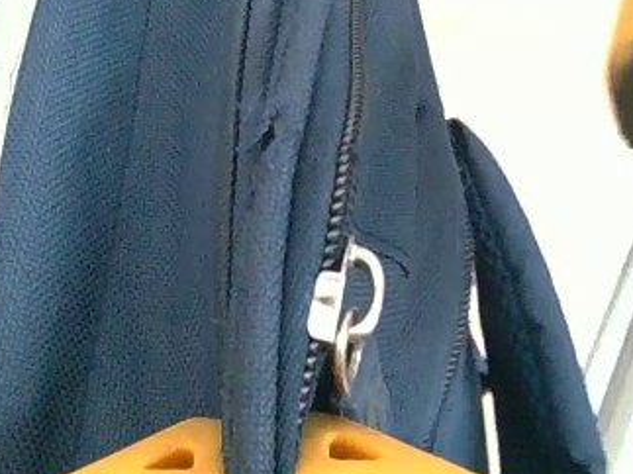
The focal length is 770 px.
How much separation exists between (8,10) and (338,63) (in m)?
0.067

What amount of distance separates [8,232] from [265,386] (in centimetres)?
6.2

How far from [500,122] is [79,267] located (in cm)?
25.6

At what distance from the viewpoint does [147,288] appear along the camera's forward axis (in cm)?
12.4

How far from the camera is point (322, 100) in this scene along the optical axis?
91mm

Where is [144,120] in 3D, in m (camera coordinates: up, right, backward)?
(0.021, -0.031, -0.133)

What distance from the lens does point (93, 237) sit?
127 millimetres

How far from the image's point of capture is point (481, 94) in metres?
0.344

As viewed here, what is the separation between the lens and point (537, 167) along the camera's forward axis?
343mm

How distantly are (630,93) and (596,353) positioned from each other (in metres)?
0.245

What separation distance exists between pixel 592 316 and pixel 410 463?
26.8 cm

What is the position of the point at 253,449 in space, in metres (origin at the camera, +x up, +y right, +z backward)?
(-0.020, -0.006, -0.075)

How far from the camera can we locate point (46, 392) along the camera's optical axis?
11.8 centimetres

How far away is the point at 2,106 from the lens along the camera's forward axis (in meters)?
0.122

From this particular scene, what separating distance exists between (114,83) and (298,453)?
0.265ft

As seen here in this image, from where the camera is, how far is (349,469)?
7.8cm

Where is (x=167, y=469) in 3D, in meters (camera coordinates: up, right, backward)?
(-0.024, -0.015, -0.079)

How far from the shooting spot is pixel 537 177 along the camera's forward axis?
1.120 feet
